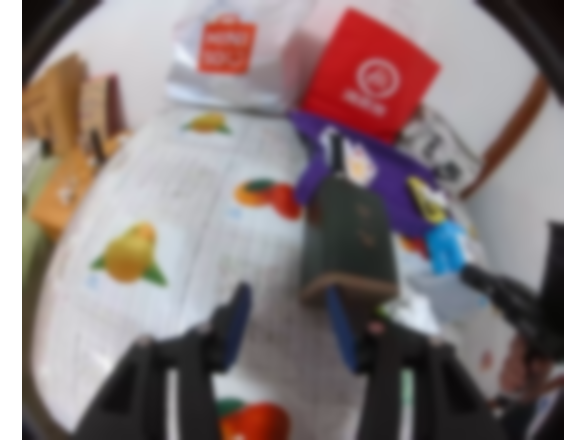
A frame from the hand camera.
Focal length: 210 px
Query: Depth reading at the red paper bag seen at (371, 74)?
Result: 29.0 cm
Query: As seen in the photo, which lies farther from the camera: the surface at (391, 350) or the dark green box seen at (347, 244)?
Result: The dark green box seen at (347, 244)
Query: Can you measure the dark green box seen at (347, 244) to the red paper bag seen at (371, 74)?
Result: 35.8 cm
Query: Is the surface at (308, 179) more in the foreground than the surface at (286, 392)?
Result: No
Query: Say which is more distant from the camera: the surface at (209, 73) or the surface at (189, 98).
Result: The surface at (189, 98)
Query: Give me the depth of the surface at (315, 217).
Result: 20.0 cm
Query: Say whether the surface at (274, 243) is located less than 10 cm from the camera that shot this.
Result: No
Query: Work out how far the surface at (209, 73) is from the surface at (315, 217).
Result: 28.6 cm
